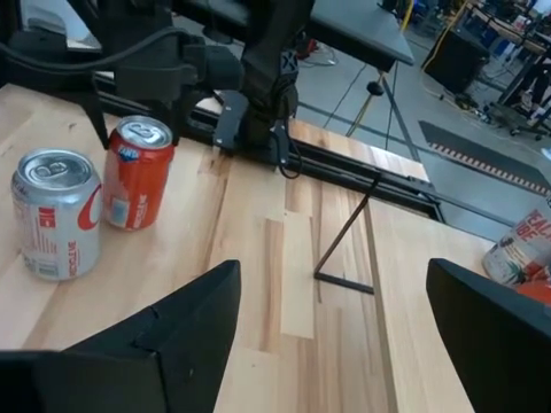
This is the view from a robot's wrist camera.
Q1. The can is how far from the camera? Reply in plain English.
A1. Close to 373 mm.

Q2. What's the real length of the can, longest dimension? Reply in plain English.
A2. Around 128 mm long.

